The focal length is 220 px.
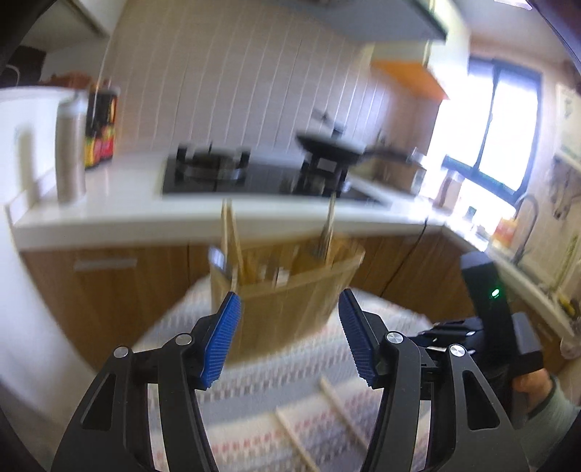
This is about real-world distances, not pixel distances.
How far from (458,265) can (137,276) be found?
117.7cm

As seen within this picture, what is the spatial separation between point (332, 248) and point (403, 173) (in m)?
1.038

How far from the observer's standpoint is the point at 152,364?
63 millimetres

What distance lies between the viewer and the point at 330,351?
30.8 cm

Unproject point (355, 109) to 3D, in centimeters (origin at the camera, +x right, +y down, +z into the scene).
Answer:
(35.4, -71.7, 102.4)

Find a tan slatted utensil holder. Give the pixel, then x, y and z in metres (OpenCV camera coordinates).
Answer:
(291, 301), at (0.001, 0.064, 0.233)

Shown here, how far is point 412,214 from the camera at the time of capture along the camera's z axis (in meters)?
0.753

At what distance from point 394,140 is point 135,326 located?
1618 mm

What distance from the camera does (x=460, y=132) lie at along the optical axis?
1137 mm

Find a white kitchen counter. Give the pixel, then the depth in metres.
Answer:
(120, 214), 0.288 metres

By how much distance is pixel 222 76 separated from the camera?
678mm

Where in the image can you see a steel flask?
(70, 152)

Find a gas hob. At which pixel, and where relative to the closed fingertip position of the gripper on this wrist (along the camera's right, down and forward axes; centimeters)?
(210, 171), offset (-21.4, -22.3, 42.3)

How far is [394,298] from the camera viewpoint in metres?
1.021

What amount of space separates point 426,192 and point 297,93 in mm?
1174

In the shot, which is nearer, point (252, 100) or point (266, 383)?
point (266, 383)

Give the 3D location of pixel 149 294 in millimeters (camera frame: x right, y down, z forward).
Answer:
(-294, 111, 388)

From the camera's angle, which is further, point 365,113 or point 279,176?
point 365,113

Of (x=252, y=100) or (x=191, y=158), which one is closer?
(x=191, y=158)

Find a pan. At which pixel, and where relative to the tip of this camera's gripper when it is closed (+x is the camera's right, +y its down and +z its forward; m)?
[330,145], offset (0.130, -0.346, 0.540)

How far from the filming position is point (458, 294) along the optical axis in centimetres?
82.5

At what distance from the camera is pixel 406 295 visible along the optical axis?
3.520 ft
